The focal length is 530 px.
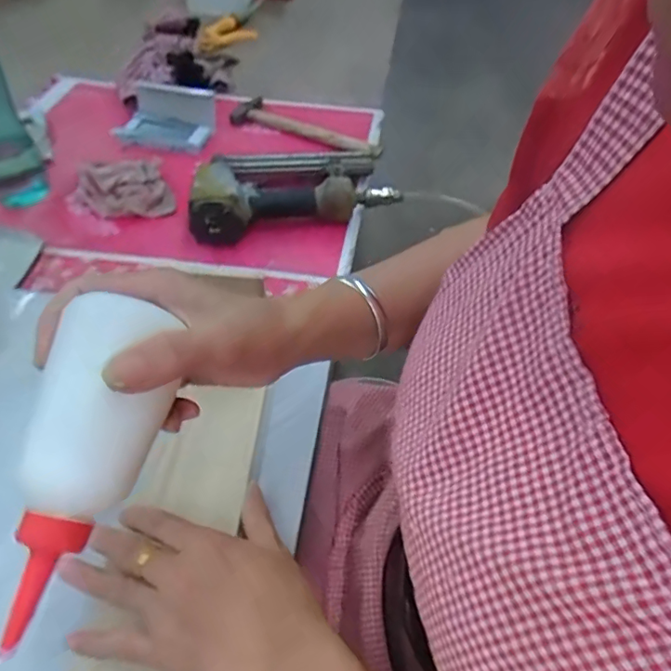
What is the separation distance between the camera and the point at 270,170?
68.9cm

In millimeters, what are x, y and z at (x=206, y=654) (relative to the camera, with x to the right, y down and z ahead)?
(-75, 186, 312)

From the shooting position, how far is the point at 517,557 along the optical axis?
0.181m

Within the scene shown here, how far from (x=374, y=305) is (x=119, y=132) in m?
0.631

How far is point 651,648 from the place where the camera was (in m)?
0.141

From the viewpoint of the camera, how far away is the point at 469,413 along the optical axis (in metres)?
0.230

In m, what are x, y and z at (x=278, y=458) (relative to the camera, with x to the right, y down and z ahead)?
(-0.047, 0.102, 0.441)

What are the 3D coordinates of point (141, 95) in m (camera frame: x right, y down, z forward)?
(-0.300, -0.372, 0.828)

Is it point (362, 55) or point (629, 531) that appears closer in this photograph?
point (629, 531)

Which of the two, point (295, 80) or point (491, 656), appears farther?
point (295, 80)

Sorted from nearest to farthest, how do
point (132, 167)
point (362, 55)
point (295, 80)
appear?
point (132, 167), point (295, 80), point (362, 55)

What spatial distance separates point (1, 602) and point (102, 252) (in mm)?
390

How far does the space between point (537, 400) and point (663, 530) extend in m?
0.068

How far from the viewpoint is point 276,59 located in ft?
3.466

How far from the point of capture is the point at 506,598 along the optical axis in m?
0.180

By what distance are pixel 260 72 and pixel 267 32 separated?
0.472 feet

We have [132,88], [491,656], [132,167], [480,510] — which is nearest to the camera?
[491,656]

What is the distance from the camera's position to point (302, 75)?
1.082 metres

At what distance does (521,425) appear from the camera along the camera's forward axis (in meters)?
0.212

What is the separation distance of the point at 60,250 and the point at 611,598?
648 mm

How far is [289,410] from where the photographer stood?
460mm

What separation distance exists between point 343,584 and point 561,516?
36.5 cm

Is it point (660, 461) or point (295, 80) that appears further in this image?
point (295, 80)
